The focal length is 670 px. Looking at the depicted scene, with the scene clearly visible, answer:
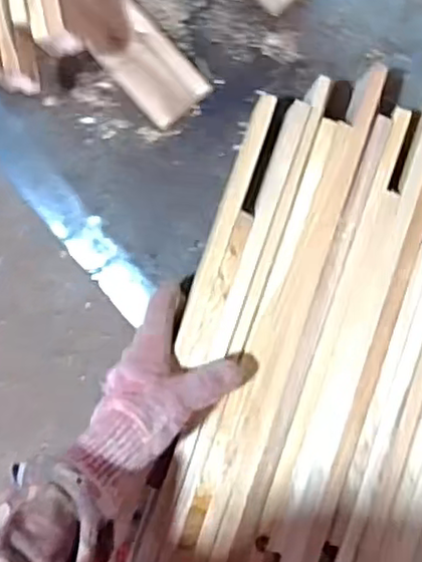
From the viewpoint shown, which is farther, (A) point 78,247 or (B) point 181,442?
(A) point 78,247

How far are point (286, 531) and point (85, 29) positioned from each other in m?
0.48

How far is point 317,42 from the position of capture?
0.62 m

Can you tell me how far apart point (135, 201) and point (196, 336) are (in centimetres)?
15.7

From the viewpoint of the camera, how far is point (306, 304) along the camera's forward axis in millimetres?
564

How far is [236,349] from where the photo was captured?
562 mm

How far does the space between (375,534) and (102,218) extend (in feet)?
1.17

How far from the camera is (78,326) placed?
1.34 meters

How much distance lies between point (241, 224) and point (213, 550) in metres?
0.26

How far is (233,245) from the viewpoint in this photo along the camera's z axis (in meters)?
0.56

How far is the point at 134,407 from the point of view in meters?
0.50

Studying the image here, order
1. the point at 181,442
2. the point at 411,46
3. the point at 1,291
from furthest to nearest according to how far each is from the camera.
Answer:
the point at 1,291, the point at 411,46, the point at 181,442

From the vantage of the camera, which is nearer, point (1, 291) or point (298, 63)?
point (298, 63)

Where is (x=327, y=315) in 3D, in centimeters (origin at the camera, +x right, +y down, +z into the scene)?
(9.8, 2.8, 56.3)

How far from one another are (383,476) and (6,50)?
458 millimetres

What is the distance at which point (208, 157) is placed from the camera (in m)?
0.64

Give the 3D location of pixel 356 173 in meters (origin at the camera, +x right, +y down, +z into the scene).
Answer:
(0.126, -0.093, 0.565)

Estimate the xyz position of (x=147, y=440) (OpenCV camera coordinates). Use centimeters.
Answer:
(-4.5, 11.2, 49.5)

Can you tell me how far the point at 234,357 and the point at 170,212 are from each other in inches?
6.35

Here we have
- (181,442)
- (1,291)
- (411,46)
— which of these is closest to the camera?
(181,442)

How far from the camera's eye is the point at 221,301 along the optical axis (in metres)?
0.56

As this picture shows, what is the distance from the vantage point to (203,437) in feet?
1.83

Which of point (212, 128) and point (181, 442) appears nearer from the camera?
point (181, 442)
